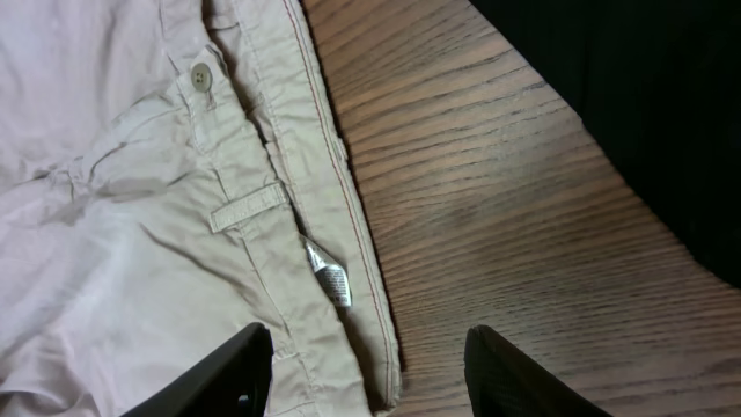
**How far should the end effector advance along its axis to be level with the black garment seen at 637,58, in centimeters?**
approx. 8.1cm

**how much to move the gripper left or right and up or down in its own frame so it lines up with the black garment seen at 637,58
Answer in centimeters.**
right 10.3cm; up 6.4cm

